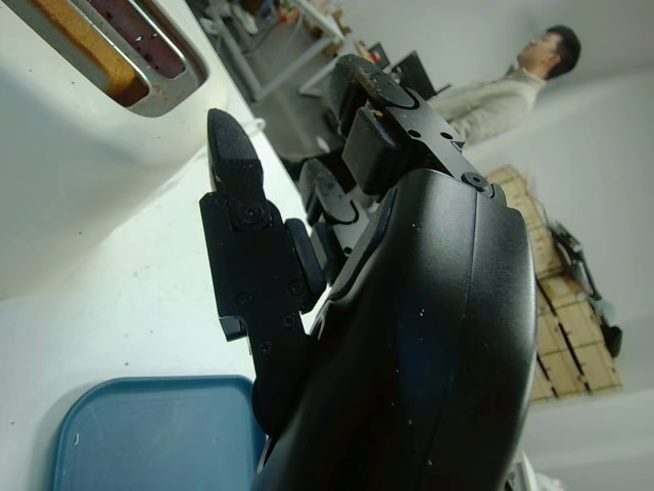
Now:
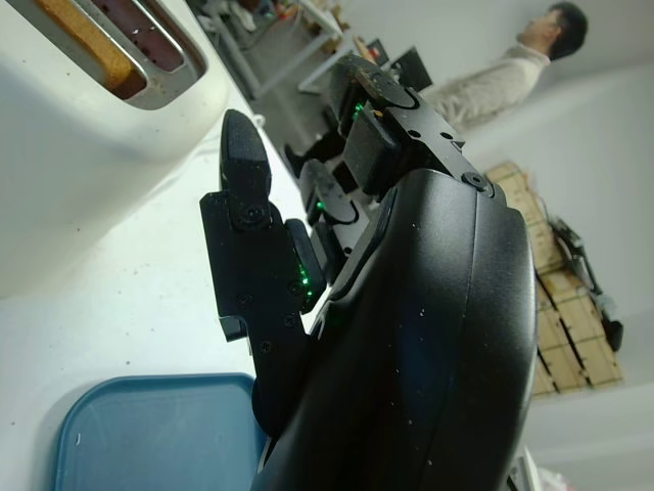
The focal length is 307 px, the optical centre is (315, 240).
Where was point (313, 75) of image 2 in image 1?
[314, 78]
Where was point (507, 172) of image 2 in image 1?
[507, 176]
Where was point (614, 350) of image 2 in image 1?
[613, 356]
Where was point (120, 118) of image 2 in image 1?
[122, 125]
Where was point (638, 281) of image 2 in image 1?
[637, 287]
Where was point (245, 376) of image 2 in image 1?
[243, 379]
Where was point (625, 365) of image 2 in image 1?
[624, 371]
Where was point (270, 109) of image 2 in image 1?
[271, 113]
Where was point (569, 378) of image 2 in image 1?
[568, 384]
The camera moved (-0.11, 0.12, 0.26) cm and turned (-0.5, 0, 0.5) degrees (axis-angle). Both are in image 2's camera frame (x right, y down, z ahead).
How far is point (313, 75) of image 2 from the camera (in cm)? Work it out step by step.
Match in image 1: (314, 78)
Lens distortion: small
Without the rotation = (314, 78) rotated by (0.5, 0, -0.5) degrees = (313, 75)
Shift in x = 313 - 313 = 0 px, too small to triangulate
Depth ≈ 300.3 cm
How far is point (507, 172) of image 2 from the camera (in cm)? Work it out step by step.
Match in image 1: (507, 176)
Lens distortion: small
Without the rotation = (507, 176) rotated by (0.5, 0, -0.5) degrees = (507, 172)
Shift in x = 507 - 507 = 0 px, too small to triangulate
Depth ≈ 277.3 cm
